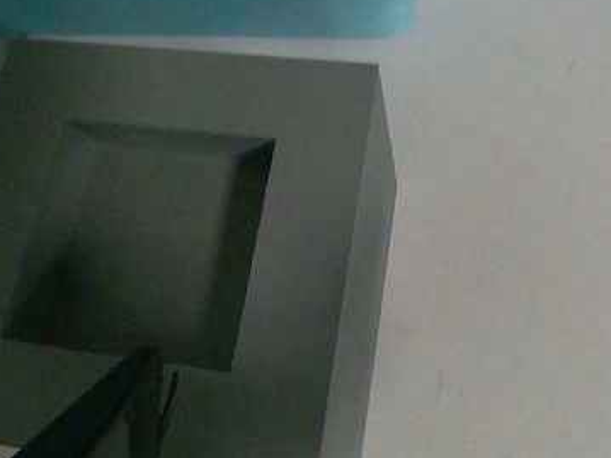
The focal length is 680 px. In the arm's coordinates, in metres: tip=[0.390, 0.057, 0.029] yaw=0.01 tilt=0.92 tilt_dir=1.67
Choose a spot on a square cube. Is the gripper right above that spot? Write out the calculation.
Square cube: at (177, 235)
Going straight down, the gripper lands at: (419, 415)
Gap right in the picture ≈ -0.053 m
Gap up in the picture ≈ 0.033 m
Picture right, in the arm's axes = (cos(yaw), sin(yaw)) = (cos(0.01), sin(0.01)) = (1.000, 0.010)
Picture up, in the arm's axes = (-sin(yaw), cos(yaw)) = (-0.010, 1.000)
Move = gap right · picture right + gap up · picture up = -0.053 · (1.000, 0.010) + 0.033 · (-0.010, 1.000) = (-0.053, 0.032) m
New position = tip + move = (0.390, 0.057) + (-0.053, 0.032) = (0.337, 0.089) m
Length of the move = √((-0.053)² + 0.032²) = 0.062 m
Lined up (within 0.02 m)? 0.062 ≥ 0.02, so no
